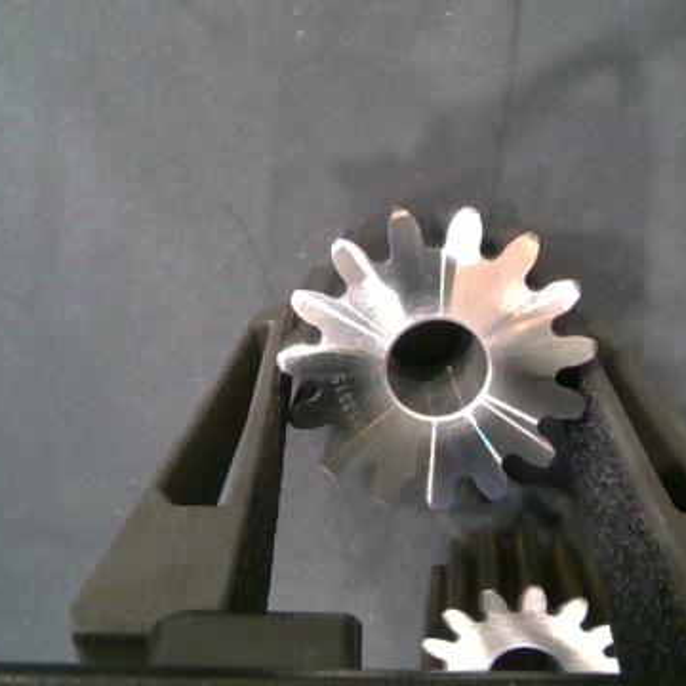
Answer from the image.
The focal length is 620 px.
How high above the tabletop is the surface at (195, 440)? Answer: approximately 54mm
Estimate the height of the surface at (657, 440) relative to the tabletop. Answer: approximately 41mm
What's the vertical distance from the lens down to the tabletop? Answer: approximately 129mm
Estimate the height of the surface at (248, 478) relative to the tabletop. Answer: approximately 59mm
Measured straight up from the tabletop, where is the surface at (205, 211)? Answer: approximately 0mm
